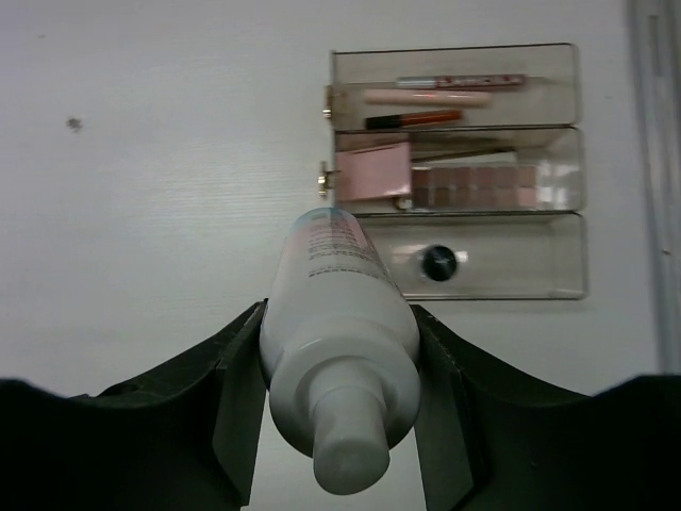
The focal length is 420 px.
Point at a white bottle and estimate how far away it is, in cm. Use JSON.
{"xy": [338, 334], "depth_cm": 9.4}
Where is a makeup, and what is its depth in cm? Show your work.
Position in the image: (375, 96)
Opposite edges: (363, 95), (490, 99)
Apparent span = sqrt((490 - 363)**2 + (99 - 95)**2) = 127 px
Actual span ~ 13.1 cm
Depth = focal length * actual span / apparent span = 420 * 13.1 / 127 = 43.3 cm
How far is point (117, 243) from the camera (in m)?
0.47
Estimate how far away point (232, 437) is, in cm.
9.1
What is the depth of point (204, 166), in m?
0.46
